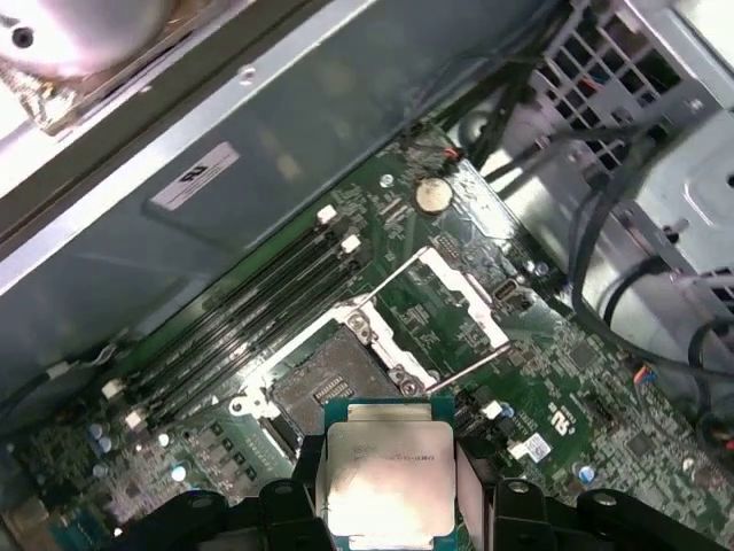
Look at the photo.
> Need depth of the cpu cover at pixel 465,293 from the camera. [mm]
Roughly 256 millimeters.
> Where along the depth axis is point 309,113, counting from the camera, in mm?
Roughly 165 millimeters.
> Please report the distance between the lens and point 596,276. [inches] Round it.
Roughly 11 inches.
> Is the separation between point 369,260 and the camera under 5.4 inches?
No.
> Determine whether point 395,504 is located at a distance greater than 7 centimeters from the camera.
Yes.
